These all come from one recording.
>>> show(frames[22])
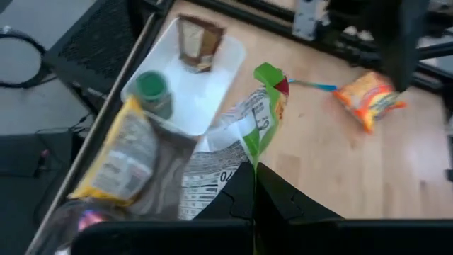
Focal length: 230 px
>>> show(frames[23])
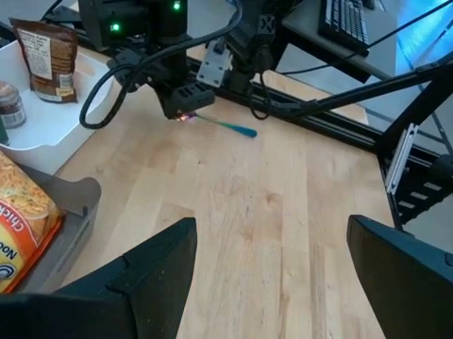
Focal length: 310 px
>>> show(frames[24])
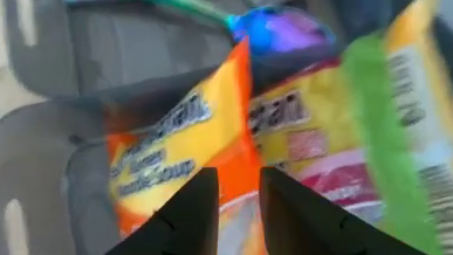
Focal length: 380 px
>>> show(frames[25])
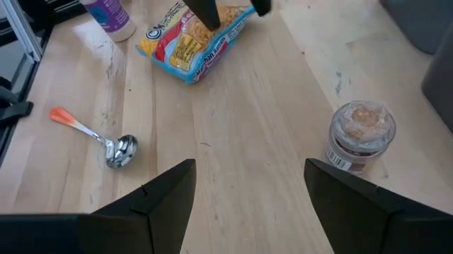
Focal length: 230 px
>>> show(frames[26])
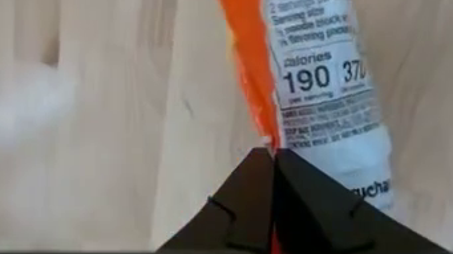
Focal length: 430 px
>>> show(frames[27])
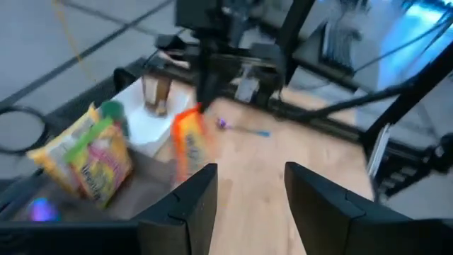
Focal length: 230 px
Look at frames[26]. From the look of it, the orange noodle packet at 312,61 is 0.106 m from the camera.
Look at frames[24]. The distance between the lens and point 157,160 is 0.182 m.
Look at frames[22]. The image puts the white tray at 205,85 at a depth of 0.453 m.
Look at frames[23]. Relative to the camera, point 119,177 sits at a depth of 0.451 m.
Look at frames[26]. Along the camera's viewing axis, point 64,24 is 0.293 m out.
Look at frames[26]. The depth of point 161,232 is 0.300 m.
